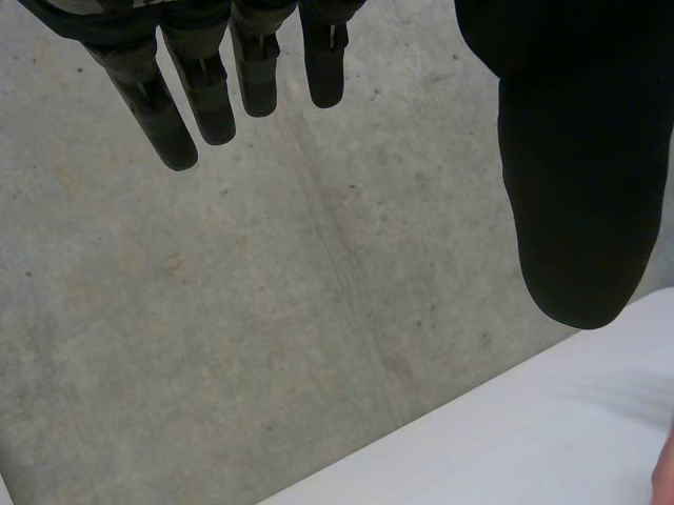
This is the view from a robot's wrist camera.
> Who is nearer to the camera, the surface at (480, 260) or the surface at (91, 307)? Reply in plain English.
Between the surface at (480, 260) and the surface at (91, 307), the one that comes first in depth is the surface at (91, 307).
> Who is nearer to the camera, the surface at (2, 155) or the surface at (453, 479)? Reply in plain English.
Between the surface at (2, 155) and the surface at (453, 479), the one that comes first in depth is the surface at (453, 479).
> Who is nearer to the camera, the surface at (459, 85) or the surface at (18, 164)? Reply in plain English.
Between the surface at (459, 85) and the surface at (18, 164), the one that comes first in depth is the surface at (18, 164).
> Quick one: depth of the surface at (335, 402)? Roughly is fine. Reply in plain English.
The estimated depth of the surface at (335, 402) from the camera is 0.70 meters.
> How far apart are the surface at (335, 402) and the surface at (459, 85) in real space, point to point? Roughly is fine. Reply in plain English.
Between the surface at (335, 402) and the surface at (459, 85), the distance is 0.64 meters.
